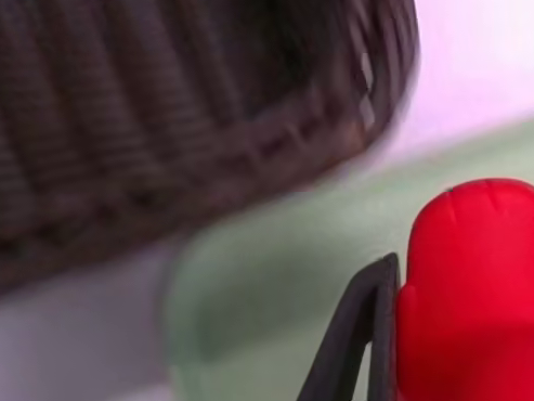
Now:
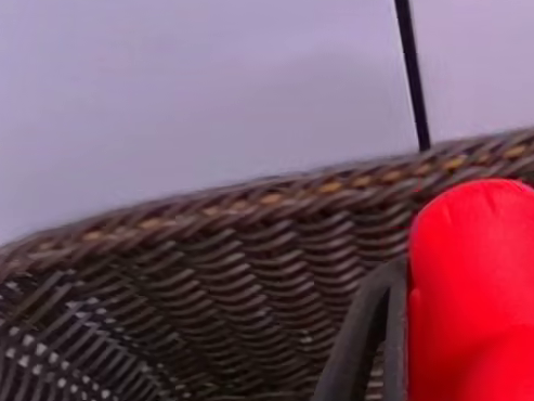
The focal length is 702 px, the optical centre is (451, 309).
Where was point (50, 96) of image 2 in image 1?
out of view
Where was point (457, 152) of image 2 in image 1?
out of view
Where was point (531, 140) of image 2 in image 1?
out of view
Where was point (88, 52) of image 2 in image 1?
out of view
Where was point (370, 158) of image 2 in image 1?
out of view
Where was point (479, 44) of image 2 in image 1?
out of view
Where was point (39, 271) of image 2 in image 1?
out of view
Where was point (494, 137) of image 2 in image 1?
out of view
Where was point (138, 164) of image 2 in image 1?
out of view
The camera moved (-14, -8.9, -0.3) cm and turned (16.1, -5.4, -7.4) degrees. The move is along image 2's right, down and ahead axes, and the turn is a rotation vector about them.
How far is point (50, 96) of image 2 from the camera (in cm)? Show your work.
Same point in image 1: out of view, so can't triangulate
Depth ≈ 19.2 cm
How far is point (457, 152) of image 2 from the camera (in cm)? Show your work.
Same point in image 1: out of view, so can't triangulate
Depth ≈ 23.4 cm
